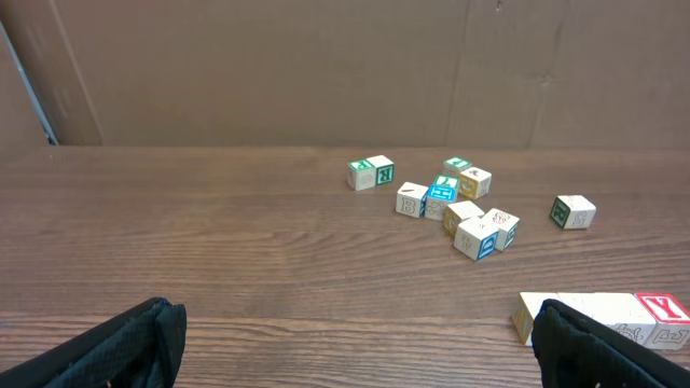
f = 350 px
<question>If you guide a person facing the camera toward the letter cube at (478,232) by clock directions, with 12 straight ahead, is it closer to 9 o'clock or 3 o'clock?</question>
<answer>9 o'clock</answer>
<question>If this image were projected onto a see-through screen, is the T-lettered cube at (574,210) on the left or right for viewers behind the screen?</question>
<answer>Left</answer>
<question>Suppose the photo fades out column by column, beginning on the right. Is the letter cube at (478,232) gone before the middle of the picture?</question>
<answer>Yes</answer>
